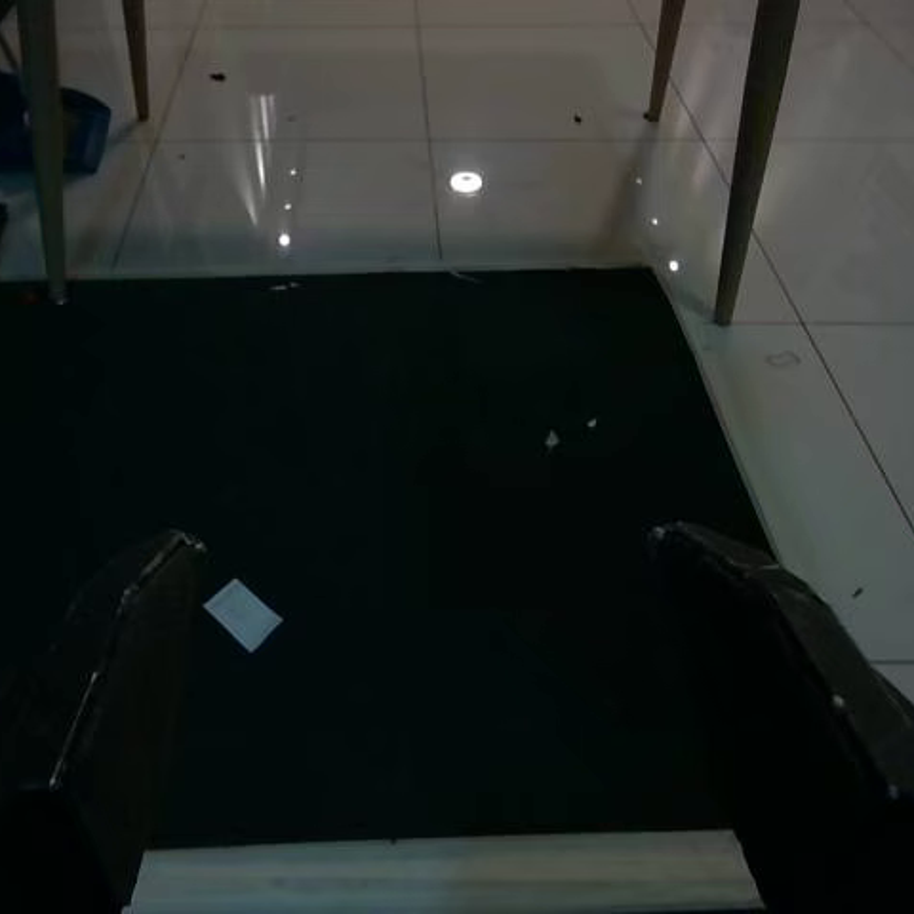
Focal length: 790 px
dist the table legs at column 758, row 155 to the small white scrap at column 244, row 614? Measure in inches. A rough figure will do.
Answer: 34in
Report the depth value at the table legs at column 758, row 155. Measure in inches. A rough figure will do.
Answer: 40in
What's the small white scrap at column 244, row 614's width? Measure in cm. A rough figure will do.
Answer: 5cm
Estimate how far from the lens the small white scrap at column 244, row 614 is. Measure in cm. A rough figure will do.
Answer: 88cm
